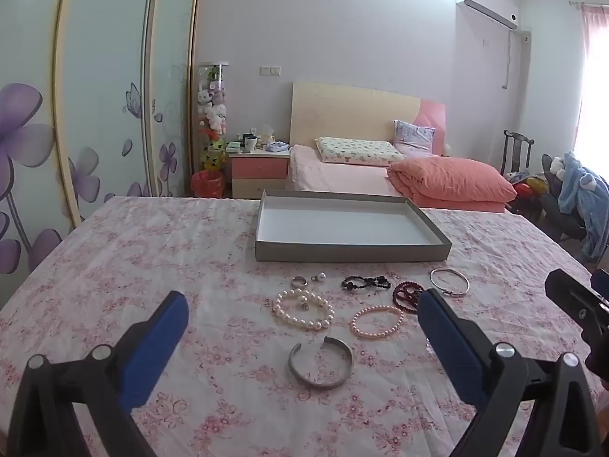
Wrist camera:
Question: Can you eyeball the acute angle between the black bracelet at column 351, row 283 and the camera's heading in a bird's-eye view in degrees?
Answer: 84°

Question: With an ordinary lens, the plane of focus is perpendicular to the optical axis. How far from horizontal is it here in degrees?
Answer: 61°

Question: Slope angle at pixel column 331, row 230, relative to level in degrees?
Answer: 1°

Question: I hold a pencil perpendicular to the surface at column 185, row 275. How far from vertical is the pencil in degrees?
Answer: 0°

